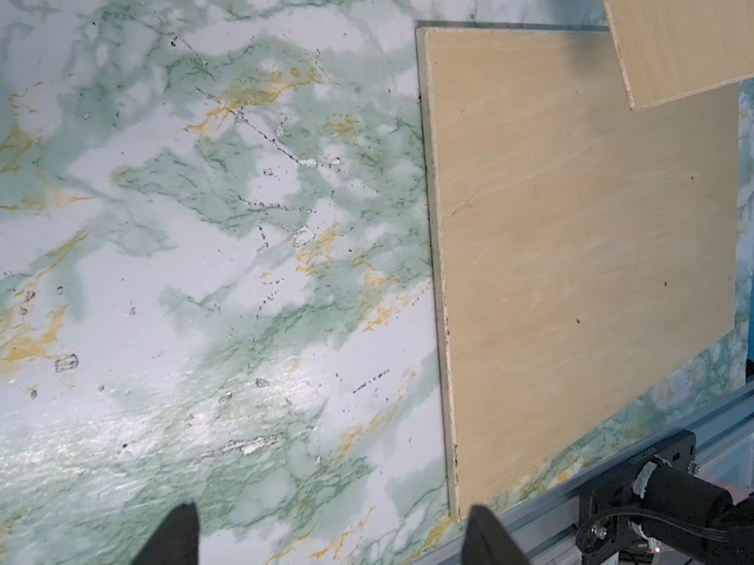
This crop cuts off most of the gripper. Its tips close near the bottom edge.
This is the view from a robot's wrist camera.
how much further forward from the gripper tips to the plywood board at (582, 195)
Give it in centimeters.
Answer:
31.8
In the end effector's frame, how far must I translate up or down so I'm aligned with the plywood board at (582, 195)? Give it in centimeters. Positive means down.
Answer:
6.7
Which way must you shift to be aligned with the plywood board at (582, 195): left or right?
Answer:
right
